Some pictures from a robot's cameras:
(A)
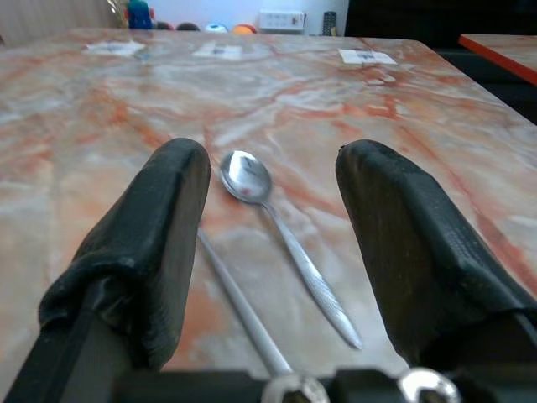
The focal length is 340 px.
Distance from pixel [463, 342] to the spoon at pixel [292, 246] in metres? 0.158 m.
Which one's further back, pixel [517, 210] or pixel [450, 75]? Pixel [450, 75].
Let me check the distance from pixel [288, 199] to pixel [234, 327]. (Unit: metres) 0.116 m.
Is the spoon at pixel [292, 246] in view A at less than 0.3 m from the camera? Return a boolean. True
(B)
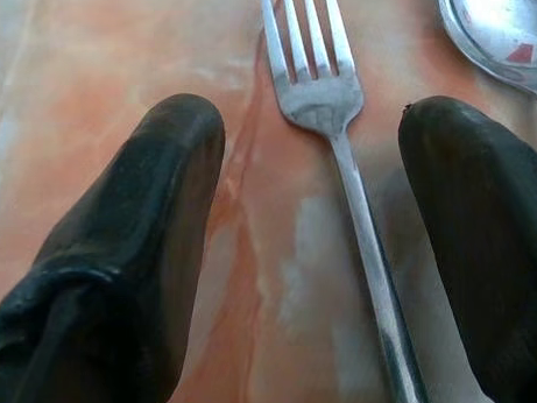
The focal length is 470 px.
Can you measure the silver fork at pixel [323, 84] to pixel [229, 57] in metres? 0.030 m.
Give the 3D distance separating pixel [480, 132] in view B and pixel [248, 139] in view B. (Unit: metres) 0.061 m.
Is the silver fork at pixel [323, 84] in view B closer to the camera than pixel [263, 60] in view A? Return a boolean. True
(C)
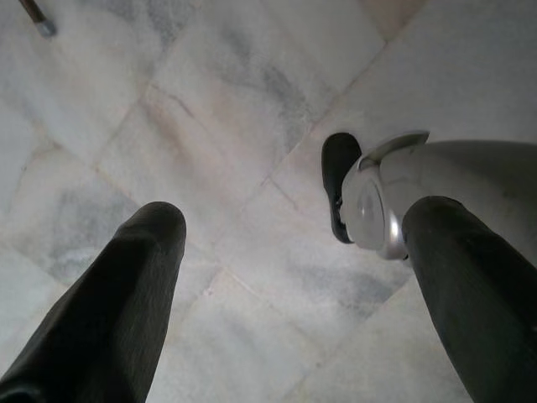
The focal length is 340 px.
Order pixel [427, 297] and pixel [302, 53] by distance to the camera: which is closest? Pixel [427, 297].
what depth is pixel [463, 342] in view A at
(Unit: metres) 0.067 m.
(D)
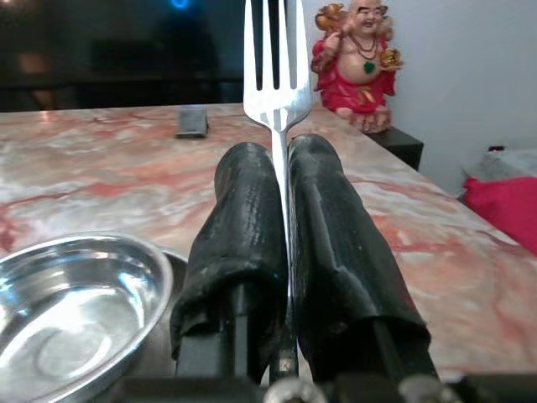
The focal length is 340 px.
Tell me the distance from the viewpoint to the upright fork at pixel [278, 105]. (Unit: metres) 0.110 m.
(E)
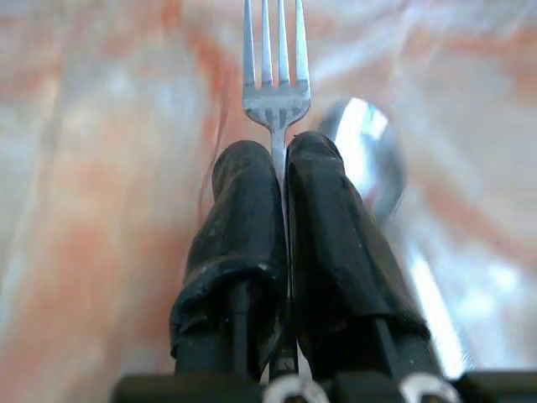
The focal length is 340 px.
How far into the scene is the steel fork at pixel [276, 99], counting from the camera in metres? 0.112 m.
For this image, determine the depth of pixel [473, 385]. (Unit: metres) 0.057 m.
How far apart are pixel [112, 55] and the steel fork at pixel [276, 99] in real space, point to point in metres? 0.162 m.
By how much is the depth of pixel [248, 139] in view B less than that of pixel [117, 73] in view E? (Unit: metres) 0.089 m.
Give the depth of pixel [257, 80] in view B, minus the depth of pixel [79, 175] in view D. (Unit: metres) -0.380 m.
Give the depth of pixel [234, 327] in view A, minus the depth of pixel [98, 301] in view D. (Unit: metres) -0.078 m.
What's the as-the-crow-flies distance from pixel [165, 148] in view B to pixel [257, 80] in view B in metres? 0.064 m.
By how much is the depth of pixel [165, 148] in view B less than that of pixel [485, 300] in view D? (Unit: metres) 0.214 m.
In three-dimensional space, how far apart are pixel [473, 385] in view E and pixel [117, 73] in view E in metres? 0.227 m.
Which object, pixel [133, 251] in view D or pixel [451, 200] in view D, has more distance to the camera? Pixel [451, 200] in view D.
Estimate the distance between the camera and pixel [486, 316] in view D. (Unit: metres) 0.269 m.
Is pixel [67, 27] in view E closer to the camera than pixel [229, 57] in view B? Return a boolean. False
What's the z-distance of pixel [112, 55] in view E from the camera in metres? 0.220 m.
